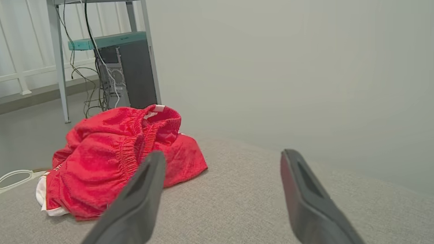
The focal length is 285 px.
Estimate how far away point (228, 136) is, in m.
0.891
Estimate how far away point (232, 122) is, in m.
0.866
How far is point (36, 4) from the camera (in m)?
2.247
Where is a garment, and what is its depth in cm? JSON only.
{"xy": [110, 157], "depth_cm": 35.2}
